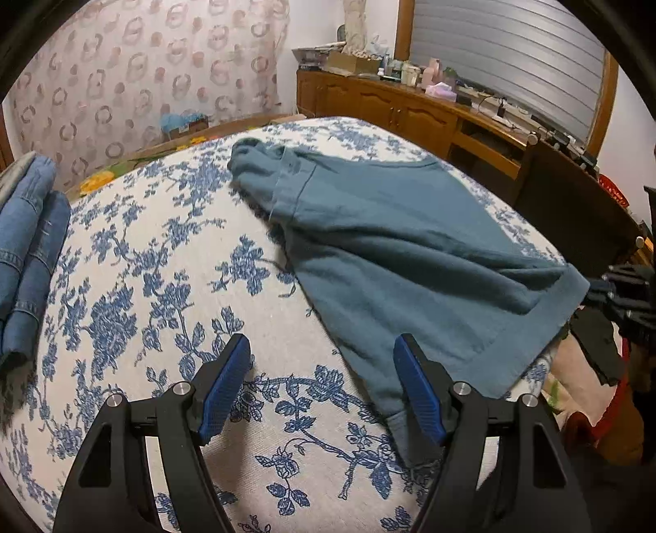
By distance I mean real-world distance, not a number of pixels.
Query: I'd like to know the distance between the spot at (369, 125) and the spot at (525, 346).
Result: About 41.6 centimeters.
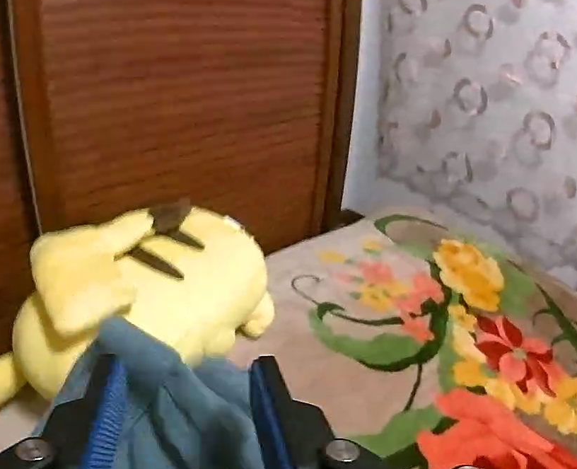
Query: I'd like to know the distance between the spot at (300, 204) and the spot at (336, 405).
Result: About 72.4 centimeters.
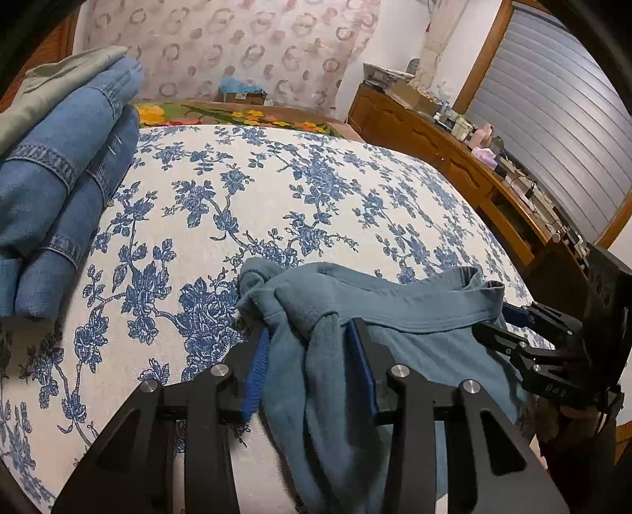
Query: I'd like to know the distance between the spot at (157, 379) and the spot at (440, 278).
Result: About 21.3 centimeters.
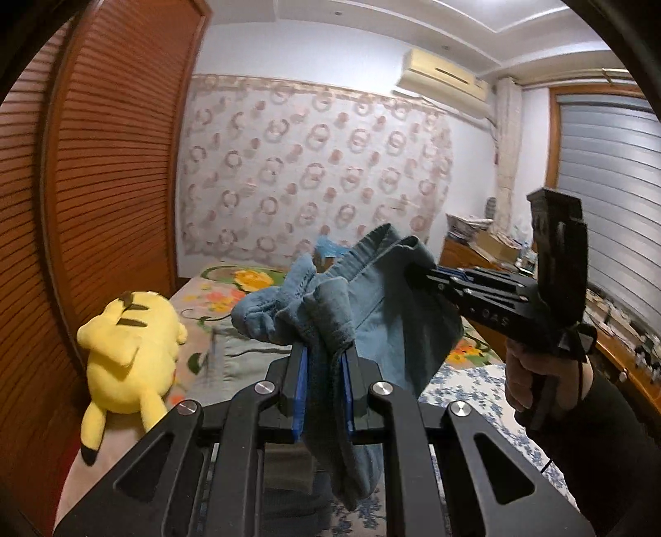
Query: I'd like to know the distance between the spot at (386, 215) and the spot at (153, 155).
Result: About 175.4 centimeters.
